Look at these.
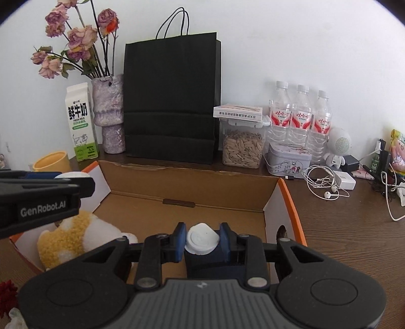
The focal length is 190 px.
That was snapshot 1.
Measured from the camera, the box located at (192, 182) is 30.5 cm away.
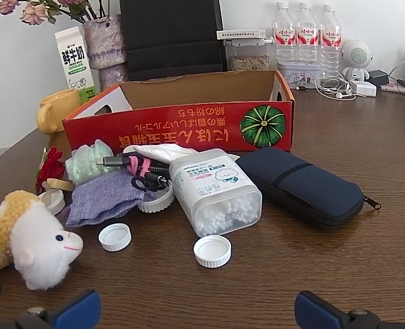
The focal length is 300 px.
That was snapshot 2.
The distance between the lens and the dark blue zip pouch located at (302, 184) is 26.6 cm.
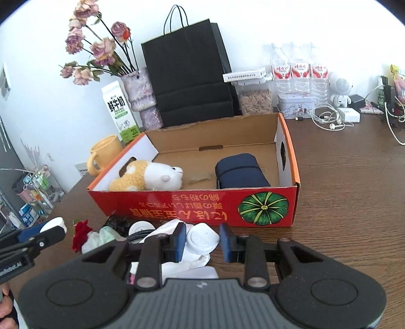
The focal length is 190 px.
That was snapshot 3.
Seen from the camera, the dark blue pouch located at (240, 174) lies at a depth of 26.6 cm.
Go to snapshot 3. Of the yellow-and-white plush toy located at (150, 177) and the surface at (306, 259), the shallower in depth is the surface at (306, 259).
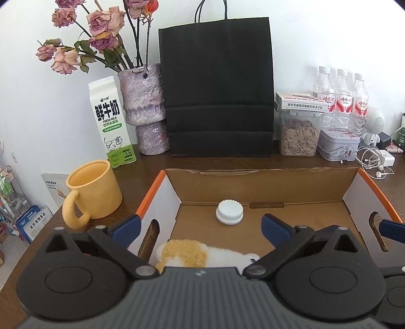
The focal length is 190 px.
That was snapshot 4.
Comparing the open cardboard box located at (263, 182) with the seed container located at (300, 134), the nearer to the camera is the open cardboard box.
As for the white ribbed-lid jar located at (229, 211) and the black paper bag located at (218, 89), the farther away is the black paper bag.
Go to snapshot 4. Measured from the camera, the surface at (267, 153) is 43.5 cm away.
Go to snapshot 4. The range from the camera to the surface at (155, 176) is 41.4 cm.
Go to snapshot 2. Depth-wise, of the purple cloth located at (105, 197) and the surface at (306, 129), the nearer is the purple cloth located at (105, 197).
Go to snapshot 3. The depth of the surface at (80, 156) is 110.5 cm.
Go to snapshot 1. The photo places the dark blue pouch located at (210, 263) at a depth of 18.2 cm.
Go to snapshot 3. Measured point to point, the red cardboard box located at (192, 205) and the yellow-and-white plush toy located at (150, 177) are 12.3 cm apart.
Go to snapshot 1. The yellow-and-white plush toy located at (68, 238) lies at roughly 17.9 cm from the camera.
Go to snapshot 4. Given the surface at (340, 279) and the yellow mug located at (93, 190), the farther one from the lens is the yellow mug located at (93, 190).
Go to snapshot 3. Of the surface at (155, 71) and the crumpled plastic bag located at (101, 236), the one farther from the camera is the surface at (155, 71).
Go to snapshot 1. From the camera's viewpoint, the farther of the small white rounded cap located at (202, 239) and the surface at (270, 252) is the small white rounded cap located at (202, 239).
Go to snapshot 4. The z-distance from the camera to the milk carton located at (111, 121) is 41.7 cm.
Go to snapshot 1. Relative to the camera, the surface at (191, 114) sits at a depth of 42.7 cm.
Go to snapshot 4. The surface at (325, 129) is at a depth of 41.1 cm.
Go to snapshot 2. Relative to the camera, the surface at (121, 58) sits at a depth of 78.1 cm.
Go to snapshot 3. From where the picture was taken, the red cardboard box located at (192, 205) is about 23.3 cm away.
